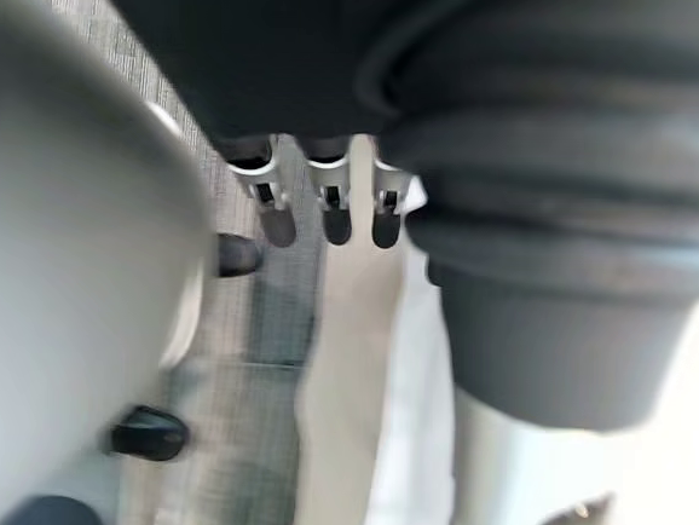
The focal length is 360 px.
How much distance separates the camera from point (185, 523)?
619 mm

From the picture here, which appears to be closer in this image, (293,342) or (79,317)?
(79,317)

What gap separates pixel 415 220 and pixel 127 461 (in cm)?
73.7

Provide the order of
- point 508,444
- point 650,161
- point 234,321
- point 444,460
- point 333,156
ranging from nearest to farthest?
point 650,161 < point 508,444 < point 333,156 < point 444,460 < point 234,321

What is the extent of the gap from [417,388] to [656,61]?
0.189 meters

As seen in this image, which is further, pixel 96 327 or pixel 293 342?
pixel 293 342

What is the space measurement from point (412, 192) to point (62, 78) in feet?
0.500

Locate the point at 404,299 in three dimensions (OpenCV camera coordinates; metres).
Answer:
(0.033, 0.022, 0.215)

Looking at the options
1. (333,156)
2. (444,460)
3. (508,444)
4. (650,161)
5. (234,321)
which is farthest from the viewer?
(234,321)

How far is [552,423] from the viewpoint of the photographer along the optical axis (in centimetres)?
7.4

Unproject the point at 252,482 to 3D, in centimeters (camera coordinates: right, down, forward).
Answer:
(-16.3, 36.9, 61.5)

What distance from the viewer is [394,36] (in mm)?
54

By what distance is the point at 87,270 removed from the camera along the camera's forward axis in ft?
0.523

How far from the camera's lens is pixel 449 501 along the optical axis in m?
0.195

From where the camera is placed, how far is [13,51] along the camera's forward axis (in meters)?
0.137

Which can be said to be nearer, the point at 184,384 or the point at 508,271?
the point at 508,271

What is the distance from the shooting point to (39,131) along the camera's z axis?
141 mm

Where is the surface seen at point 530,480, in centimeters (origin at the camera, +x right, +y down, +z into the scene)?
(4.1, 4.9, 8.0)

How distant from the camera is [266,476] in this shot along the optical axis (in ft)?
2.014

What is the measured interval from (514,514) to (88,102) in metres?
0.212

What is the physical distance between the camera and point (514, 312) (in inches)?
2.67

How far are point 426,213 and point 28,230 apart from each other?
0.484ft

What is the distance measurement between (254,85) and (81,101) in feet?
0.436
